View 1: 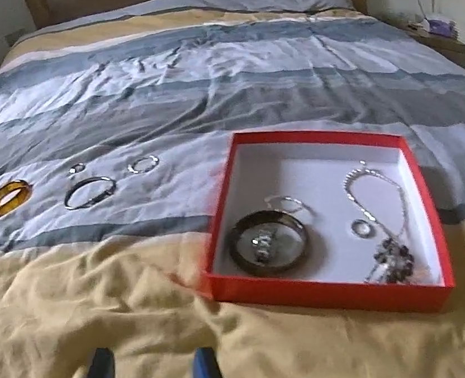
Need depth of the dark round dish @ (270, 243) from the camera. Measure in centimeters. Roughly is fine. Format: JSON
{"answer_cm": 32}
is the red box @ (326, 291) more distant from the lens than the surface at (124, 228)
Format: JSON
{"answer": false}
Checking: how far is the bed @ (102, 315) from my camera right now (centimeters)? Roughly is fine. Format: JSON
{"answer_cm": 25}
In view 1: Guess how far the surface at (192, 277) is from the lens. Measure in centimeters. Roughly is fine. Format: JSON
{"answer_cm": 29}
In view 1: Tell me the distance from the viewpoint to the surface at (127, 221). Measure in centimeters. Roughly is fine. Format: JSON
{"answer_cm": 36}
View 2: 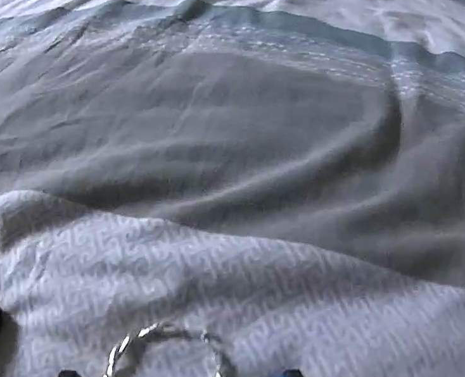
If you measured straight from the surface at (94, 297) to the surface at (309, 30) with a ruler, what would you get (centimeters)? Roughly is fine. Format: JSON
{"answer_cm": 27}
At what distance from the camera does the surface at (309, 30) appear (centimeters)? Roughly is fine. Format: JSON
{"answer_cm": 31}
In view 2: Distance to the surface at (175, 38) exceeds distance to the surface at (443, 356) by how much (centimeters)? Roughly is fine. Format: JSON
{"answer_cm": 17}
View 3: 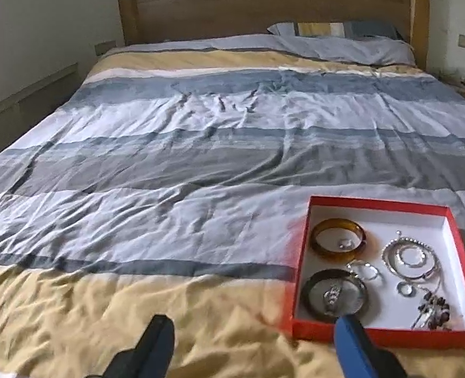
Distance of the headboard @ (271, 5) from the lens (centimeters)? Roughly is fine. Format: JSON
{"answer_cm": 166}
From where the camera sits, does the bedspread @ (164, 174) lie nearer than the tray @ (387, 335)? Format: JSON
{"answer": false}
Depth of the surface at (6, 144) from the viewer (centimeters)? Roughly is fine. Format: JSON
{"answer_cm": 152}
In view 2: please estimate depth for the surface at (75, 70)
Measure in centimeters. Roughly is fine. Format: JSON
{"answer_cm": 25}
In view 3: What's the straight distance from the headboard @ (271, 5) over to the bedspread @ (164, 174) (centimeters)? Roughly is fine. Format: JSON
{"answer_cm": 152}
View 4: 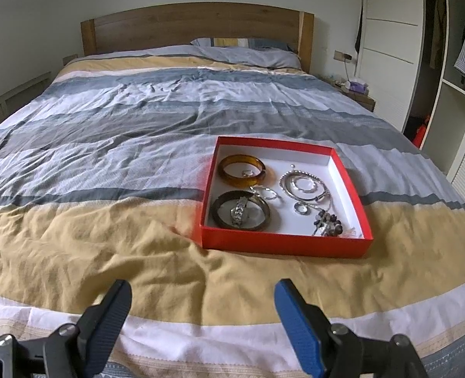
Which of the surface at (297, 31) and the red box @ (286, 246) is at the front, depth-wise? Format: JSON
{"answer": "red box @ (286, 246)"}
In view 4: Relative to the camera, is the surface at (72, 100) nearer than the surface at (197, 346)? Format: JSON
{"answer": false}
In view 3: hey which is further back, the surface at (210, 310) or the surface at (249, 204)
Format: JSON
{"answer": "surface at (249, 204)"}
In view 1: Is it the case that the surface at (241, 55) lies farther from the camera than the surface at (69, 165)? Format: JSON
{"answer": true}
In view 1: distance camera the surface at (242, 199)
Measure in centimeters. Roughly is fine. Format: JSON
{"answer_cm": 37}
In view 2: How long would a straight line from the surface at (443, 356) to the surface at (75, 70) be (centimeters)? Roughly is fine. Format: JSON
{"answer_cm": 26}
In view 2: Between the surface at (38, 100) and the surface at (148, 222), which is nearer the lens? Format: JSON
{"answer": "surface at (148, 222)"}
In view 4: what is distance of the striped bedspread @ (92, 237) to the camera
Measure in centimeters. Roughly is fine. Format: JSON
{"answer_cm": 24}
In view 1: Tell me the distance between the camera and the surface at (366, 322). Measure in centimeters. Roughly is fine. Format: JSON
{"answer_cm": 24}
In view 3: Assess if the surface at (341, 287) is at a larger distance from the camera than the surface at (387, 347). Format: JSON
{"answer": true}
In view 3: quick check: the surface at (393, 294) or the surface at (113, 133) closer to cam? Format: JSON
{"answer": "surface at (393, 294)"}
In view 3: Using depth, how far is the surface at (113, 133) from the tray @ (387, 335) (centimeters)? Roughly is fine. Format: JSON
{"answer_cm": 81}
